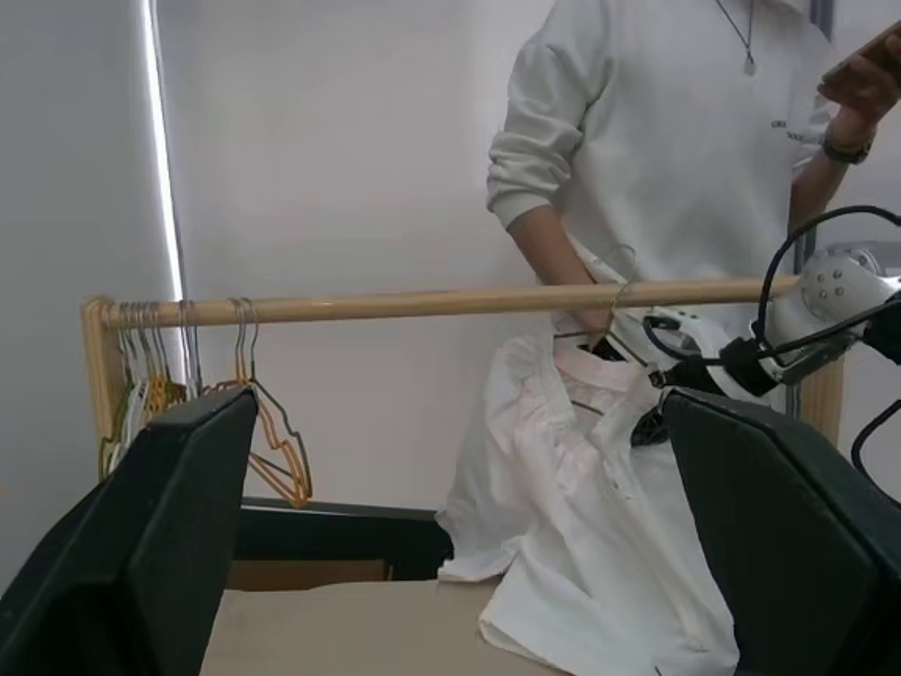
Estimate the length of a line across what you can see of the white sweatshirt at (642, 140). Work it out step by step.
True size ≈ 46.6 cm
Edges: (494, 140), (819, 140)
Size in the image = 819 − 494 = 325 px
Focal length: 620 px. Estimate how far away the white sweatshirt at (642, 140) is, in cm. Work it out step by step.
Distance from the camera = focal length × true size / size in the image = 620 × 46.6 / 325 = 88.9 cm
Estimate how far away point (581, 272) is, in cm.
83.3
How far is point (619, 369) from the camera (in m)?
0.660
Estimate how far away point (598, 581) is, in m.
0.595
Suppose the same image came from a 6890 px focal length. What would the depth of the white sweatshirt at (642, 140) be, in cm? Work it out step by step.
Distance from the camera = focal length × true size / size in the image = 6890 × 46.6 / 325 = 987.9 cm
